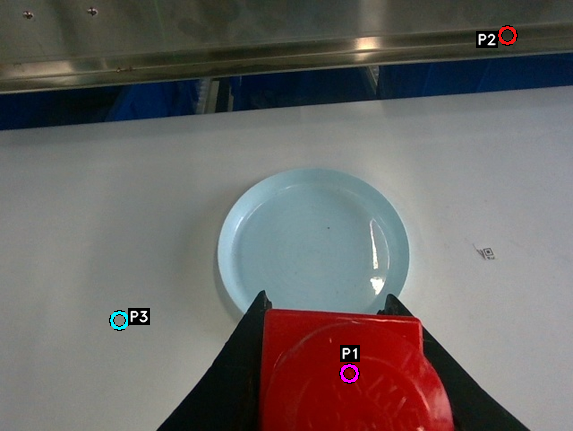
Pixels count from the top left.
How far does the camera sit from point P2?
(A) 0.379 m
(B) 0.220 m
(A)
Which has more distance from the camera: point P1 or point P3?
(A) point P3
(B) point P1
(A)
